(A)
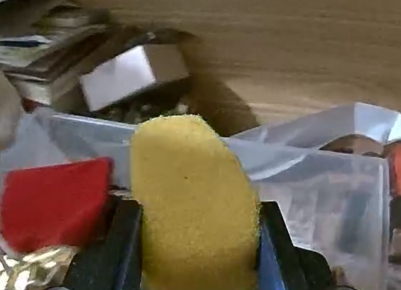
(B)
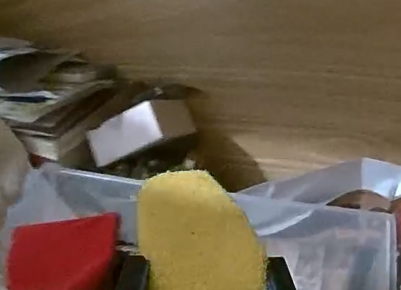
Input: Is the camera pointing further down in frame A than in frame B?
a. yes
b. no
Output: a
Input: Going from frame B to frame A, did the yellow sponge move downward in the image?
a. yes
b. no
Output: b
